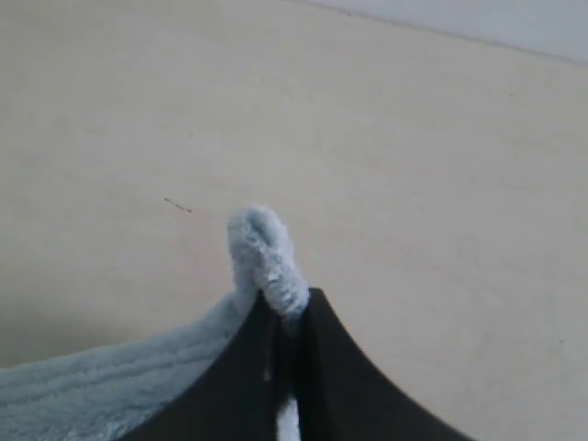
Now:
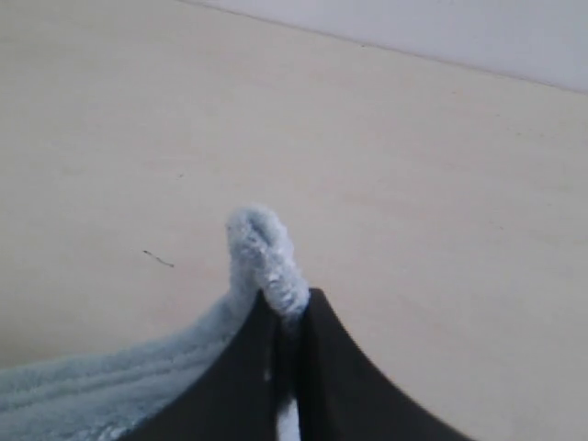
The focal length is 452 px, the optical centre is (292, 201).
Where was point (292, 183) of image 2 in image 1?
[294, 140]
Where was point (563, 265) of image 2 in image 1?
[529, 208]
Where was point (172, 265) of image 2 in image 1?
[194, 209]
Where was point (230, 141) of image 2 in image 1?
[238, 104]
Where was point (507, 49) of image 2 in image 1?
[485, 19]
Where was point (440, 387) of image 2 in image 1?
[422, 305]
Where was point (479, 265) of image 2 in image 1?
[456, 208]
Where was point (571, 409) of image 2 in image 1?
[532, 323]
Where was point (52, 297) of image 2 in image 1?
[95, 235]
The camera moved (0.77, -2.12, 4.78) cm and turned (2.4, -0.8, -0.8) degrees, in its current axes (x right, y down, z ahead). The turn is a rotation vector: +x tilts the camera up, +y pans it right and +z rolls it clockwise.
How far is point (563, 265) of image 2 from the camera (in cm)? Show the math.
In image 1: (529, 208)
Lens distortion: small
With the camera's turn undone = (529, 208) rotated by (-2.4, 0.8, 0.8) degrees = (537, 230)
Parallax in y = 230 - 265 = -35 px
Pixels from centre = 230 - 201 = 29 px
Depth = (focal length * move down - pixels from centre * move ahead) / parallax = (452 * (-2.12) - 29 * 4.78) / (-35) = (-958.24 - 138.62) / (-35) = -1096.86 / (-35) = 31.3 cm
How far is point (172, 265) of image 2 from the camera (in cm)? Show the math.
In image 1: (194, 209)
Lens distortion: small
With the camera's turn undone = (194, 209) rotated by (-2.4, 0.8, 0.8) degrees = (200, 227)
Parallax in y = 227 - 265 = -38 px
Pixels from centre = 227 - 201 = 26 px
Depth = (focal length * move down - pixels from centre * move ahead) / parallax = (452 * (-2.12) - 26 * 4.78) / (-38) = (-958.24 - 124.28) / (-38) = -1082.52 / (-38) = 28.5 cm
